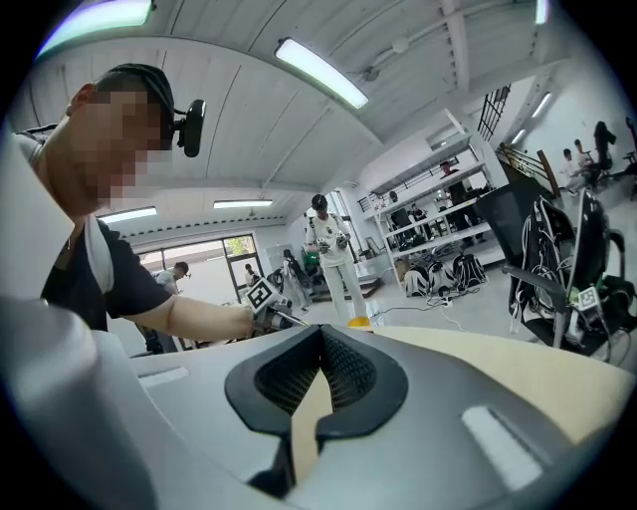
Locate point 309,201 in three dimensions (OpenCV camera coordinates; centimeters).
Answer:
(-32.1, -143.9, 411.0)

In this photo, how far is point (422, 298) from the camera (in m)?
1.80

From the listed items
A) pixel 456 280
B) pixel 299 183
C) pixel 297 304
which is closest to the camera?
pixel 456 280

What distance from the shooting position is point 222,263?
3842mm

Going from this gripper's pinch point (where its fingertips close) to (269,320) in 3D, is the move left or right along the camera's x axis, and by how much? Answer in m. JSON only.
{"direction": "left", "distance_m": 0.103}

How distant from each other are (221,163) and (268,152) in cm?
76.8

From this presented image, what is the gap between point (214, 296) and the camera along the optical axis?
11.516 ft

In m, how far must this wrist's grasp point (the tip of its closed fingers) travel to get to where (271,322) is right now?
0.23

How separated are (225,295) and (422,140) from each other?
10617 mm

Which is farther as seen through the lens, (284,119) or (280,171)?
(280,171)

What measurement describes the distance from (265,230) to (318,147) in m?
3.08

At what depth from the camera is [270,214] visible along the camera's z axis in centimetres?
449.8

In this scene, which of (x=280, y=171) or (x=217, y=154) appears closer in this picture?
(x=217, y=154)

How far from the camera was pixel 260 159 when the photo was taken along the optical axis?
2.20 metres

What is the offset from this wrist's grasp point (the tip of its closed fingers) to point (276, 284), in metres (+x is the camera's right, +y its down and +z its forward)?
(-0.405, 0.243, 1.246)

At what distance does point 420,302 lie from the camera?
5.669 ft

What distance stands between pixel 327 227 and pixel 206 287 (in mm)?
3764

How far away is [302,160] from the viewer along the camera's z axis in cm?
262.0

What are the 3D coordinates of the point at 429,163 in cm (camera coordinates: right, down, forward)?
(175.8, -143.2, 190.0)

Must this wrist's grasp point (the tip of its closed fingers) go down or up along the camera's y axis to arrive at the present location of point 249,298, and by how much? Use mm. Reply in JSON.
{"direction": "down", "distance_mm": 52}

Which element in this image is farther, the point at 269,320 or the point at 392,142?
the point at 392,142

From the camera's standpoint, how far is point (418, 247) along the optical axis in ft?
7.02

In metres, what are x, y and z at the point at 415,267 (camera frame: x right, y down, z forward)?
(1.399, 0.218, 1.991)

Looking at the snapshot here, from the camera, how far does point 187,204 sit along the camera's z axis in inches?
94.03

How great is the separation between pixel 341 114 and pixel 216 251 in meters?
4.34

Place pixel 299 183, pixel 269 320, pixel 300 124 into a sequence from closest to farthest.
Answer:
pixel 269 320 < pixel 300 124 < pixel 299 183

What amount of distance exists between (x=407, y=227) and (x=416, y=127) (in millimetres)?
1942
